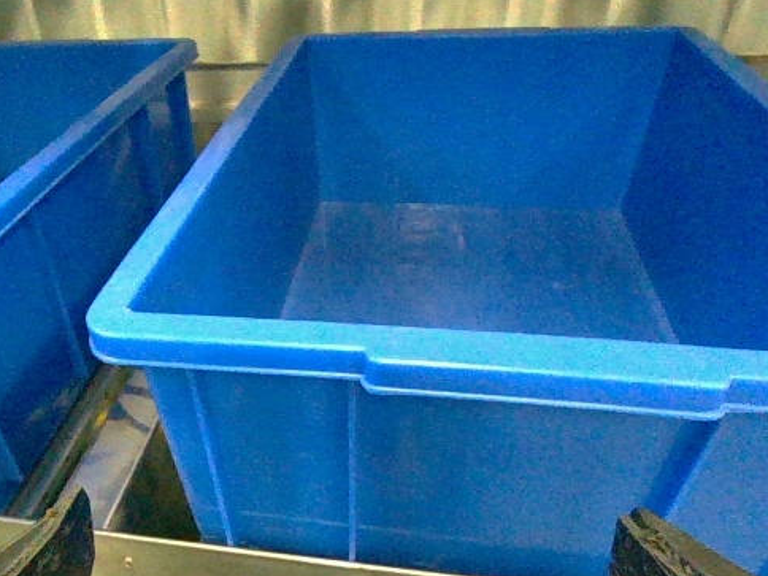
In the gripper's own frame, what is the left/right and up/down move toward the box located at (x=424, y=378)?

Right by 36 millimetres, down by 40 millimetres.

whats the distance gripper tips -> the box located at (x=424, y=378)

128 millimetres.

